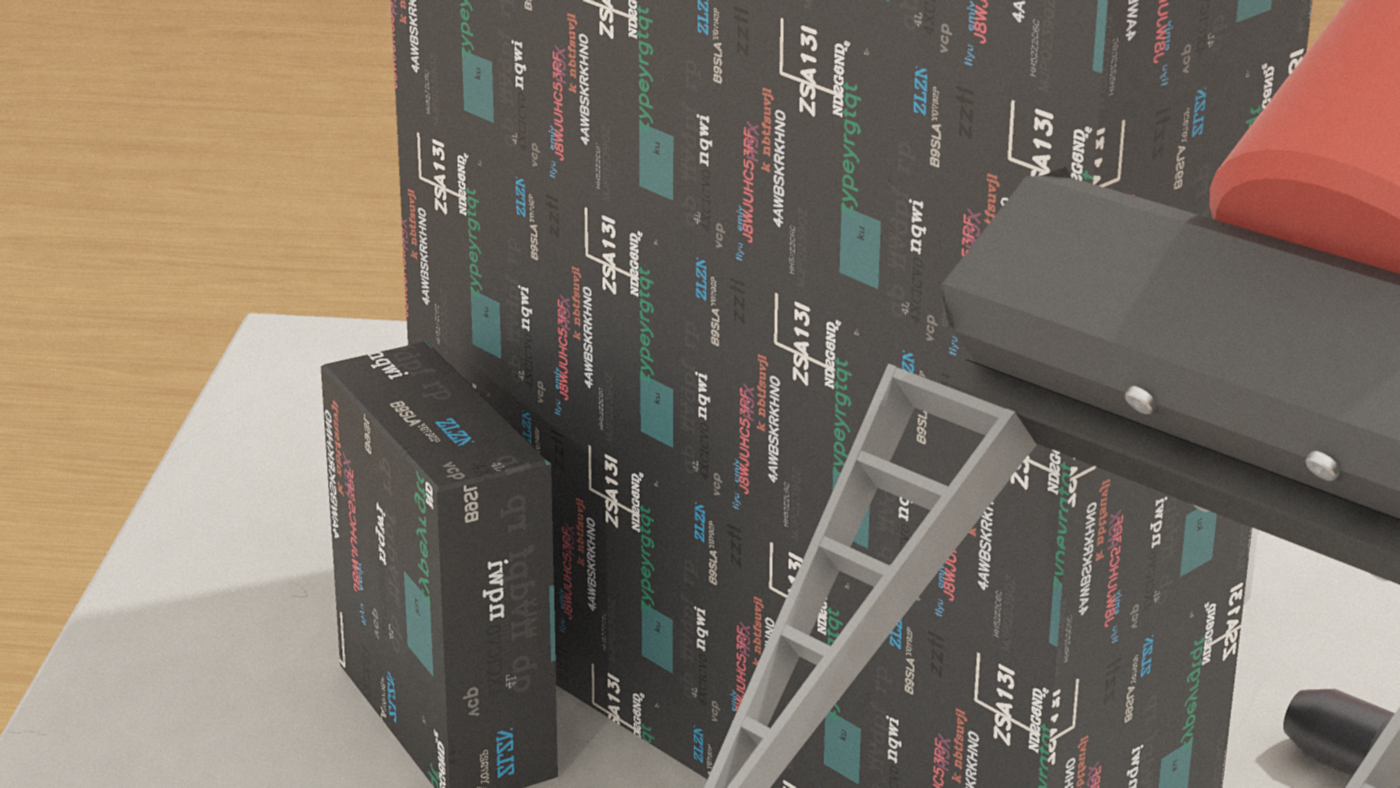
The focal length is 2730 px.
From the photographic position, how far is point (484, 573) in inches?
23.06

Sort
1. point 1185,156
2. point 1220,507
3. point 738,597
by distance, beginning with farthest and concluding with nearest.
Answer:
point 738,597
point 1185,156
point 1220,507

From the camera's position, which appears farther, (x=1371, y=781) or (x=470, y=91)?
(x=470, y=91)

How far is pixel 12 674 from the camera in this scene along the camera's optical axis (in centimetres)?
204.1

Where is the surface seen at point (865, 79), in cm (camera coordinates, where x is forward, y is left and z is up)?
(50.9, -3.1, 5.9)

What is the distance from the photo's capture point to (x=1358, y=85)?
1.321 feet

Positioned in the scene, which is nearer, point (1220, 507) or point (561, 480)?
point (1220, 507)

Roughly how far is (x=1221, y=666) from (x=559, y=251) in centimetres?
16.7

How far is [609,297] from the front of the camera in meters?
0.589

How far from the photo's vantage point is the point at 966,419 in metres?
0.447

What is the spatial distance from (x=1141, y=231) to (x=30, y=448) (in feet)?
6.664

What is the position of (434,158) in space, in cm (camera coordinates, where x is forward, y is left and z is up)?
(62.0, 6.0, 5.3)

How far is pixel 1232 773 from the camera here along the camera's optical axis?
624 millimetres

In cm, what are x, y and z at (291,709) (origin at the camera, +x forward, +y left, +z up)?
(64.4, 9.6, -7.4)

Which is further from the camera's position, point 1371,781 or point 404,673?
point 404,673

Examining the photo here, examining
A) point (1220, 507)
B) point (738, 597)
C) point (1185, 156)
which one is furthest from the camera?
point (738, 597)

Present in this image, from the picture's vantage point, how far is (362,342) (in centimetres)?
81.7

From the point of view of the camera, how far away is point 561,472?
623 millimetres

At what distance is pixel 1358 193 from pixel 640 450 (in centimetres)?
23.5

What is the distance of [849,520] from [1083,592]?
0.295ft

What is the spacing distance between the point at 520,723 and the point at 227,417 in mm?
202

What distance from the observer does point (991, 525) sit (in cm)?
52.2

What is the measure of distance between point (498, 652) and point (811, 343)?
0.107 m
